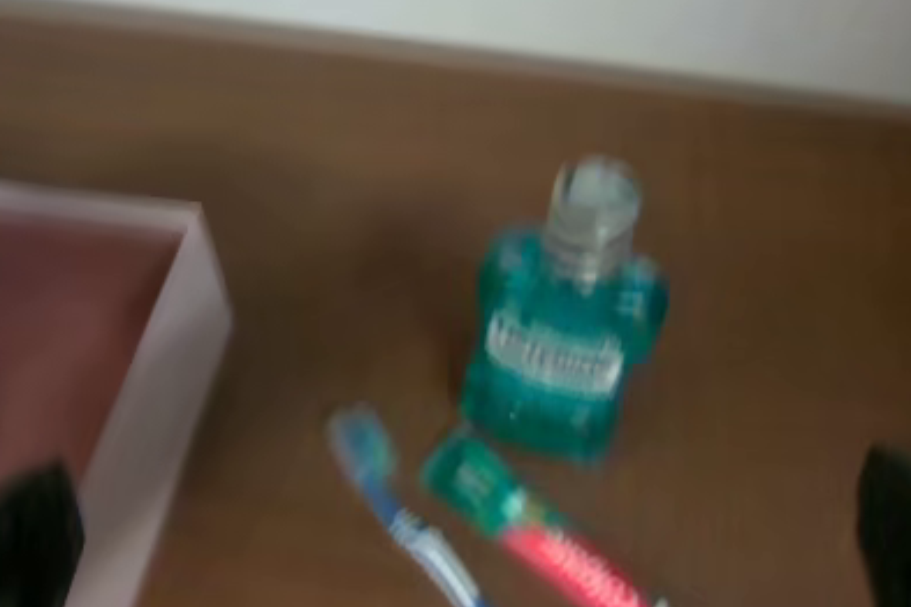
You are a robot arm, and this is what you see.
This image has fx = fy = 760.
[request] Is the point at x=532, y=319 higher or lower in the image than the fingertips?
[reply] The point at x=532, y=319 is higher in the image.
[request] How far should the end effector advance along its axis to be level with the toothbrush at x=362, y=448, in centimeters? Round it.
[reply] 22 cm from the fingertips.
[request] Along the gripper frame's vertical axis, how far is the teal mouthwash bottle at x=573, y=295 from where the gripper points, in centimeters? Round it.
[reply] Move the gripper 7 cm down.
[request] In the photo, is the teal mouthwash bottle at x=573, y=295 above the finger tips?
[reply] Yep.
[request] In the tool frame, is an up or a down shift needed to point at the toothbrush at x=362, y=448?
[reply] Move the gripper down.
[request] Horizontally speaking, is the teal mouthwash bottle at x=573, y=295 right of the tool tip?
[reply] yep
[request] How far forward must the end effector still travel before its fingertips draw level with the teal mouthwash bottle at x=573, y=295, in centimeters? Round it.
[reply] Around 18 cm to go.
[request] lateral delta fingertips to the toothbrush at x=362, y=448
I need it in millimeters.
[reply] Estimate: 41 mm left.
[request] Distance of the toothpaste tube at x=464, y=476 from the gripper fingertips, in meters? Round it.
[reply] 0.01 m.
